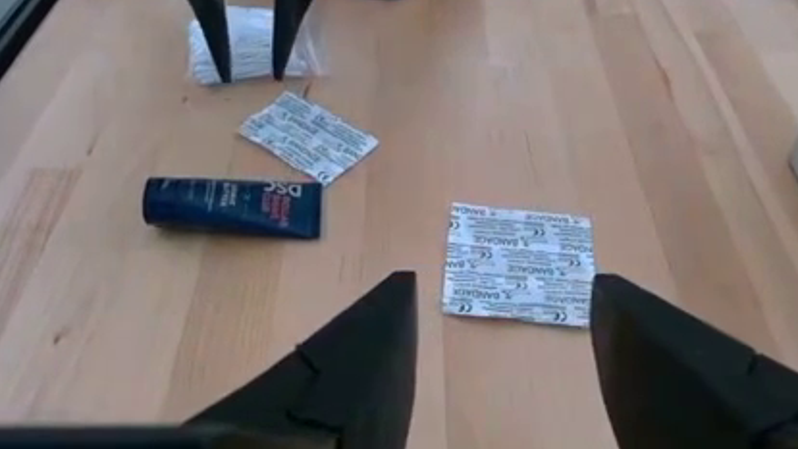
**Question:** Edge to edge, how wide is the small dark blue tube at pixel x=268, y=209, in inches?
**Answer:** 1.2 inches.

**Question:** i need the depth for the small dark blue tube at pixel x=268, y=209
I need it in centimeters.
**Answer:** 38.2 centimeters.

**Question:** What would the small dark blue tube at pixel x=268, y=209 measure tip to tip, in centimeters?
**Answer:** 10.2 centimeters.

